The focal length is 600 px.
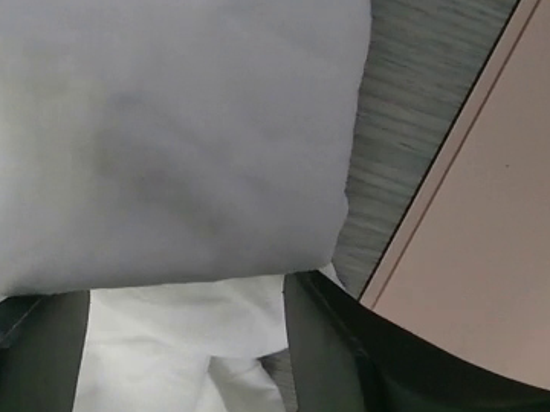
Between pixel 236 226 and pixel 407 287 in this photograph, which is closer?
pixel 236 226

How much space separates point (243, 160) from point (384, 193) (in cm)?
6.5

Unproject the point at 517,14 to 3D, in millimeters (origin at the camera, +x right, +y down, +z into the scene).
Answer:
(54, -43, 142)

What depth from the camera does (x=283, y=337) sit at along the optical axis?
169 millimetres

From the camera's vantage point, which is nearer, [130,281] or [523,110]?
[130,281]

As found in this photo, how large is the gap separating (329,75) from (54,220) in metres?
0.057

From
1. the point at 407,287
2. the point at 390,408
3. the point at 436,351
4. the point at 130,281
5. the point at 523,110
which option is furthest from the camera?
the point at 407,287

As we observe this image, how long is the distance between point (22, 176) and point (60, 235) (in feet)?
0.043

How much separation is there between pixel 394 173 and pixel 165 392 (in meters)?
0.092

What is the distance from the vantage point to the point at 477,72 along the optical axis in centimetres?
14.9

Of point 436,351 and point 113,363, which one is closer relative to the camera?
point 436,351

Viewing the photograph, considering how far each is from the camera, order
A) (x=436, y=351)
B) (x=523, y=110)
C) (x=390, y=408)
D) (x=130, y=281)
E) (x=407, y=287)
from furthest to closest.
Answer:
(x=407, y=287) > (x=523, y=110) > (x=130, y=281) > (x=436, y=351) > (x=390, y=408)

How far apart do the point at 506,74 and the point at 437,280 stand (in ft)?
0.199

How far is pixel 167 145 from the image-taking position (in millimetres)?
104

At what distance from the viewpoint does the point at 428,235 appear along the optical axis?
0.170 meters

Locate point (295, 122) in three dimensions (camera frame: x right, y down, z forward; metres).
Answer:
(0.004, -0.015, 0.111)

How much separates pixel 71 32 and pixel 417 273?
119 mm

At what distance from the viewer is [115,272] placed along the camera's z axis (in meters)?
0.112

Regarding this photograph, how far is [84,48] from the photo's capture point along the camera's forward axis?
0.097 m

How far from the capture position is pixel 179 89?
102 mm

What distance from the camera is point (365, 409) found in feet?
0.268

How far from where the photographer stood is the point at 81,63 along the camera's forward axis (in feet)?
0.320

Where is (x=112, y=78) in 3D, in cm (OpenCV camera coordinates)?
(-2.8, -2.2, 9.9)
